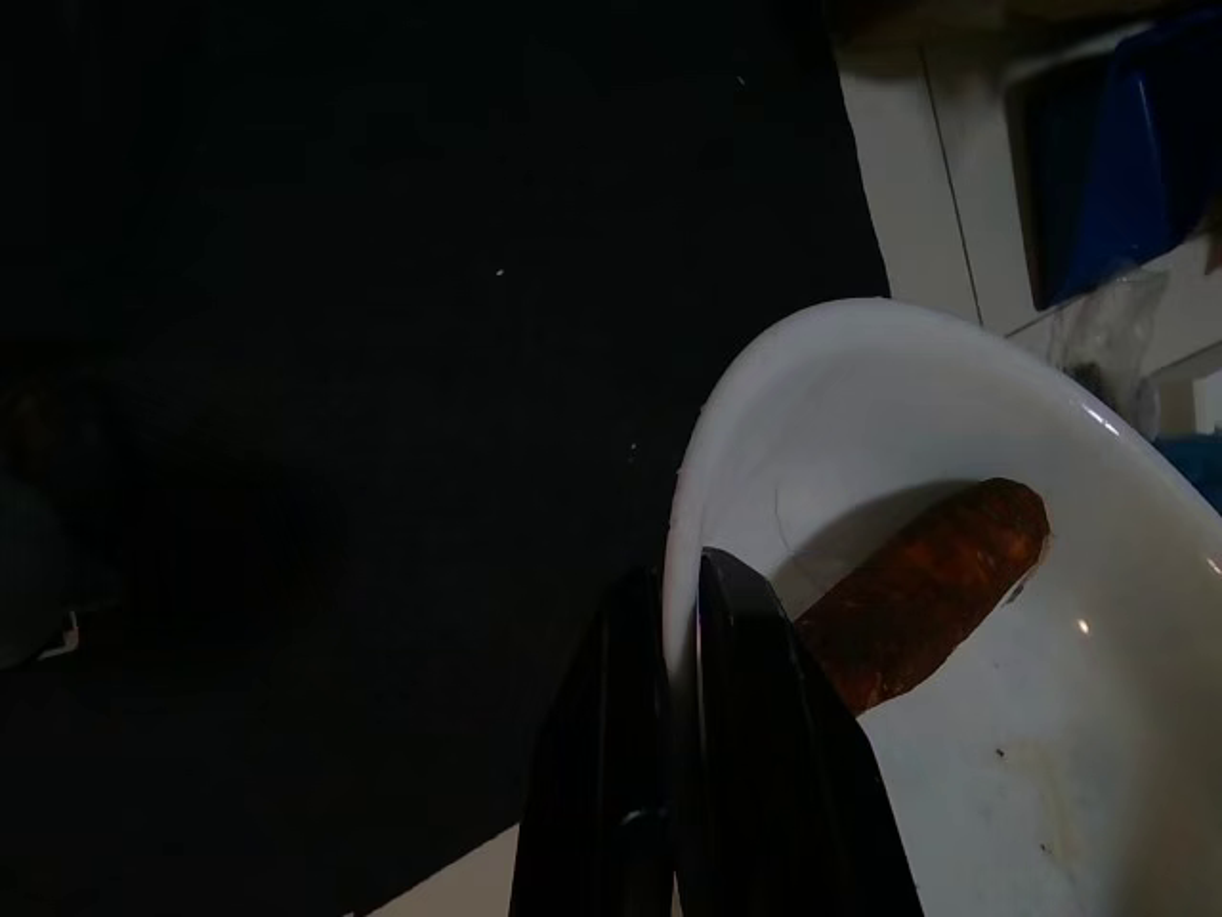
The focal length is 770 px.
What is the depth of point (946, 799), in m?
0.144
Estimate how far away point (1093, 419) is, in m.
0.160
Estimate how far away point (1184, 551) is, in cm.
15.9
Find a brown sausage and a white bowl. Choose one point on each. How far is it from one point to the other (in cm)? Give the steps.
Brown sausage: pixel (927, 583), depth ≈ 13.6 cm
White bowl: pixel (993, 767), depth ≈ 15.2 cm
Offset across the image ≈ 4.5 cm
Depth offset = 15.2 - 13.6 = 1.6 cm
Distance = sqrt(offset across the image^2 + depth offset^2) = sqrt(4.5^2 + 1.6^2) = 4.8 cm
